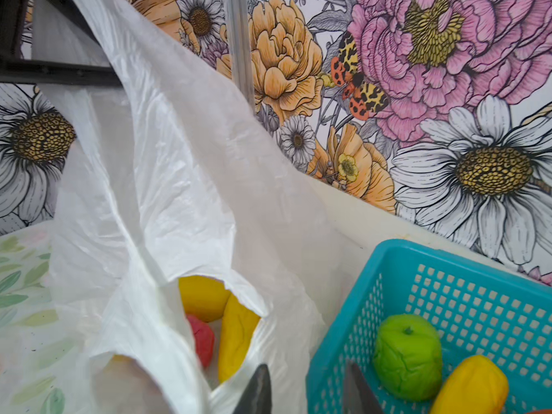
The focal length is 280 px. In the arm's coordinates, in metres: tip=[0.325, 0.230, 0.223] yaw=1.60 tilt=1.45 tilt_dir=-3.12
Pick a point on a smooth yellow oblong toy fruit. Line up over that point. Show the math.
Smooth yellow oblong toy fruit: pixel (473, 394)
Where the gripper would land: below the image
Offset right in the image ≈ 0.156 m
Offset up in the image ≈ 0.074 m
Image right, in the arm's axes = (cos(yaw), sin(yaw)) = (cos(1.60), sin(1.60)) = (-0.029, 1.000)
Image up, in the arm's axes = (-sin(yaw), cos(yaw)) = (-1.000, -0.029)
Move = offset right · image right + offset up · image up = 0.156 · (-0.029, 1.000) + 0.074 · (-1.000, -0.029) = (-0.079, 0.154) m
Target = tip + move = (0.325, 0.230) + (-0.079, 0.154) = (0.246, 0.384) m
Distance to move = √((-0.079)² + 0.154²) = 0.173 m
Already lined up (within 0.02 m)? 0.173 ≥ 0.02, so no
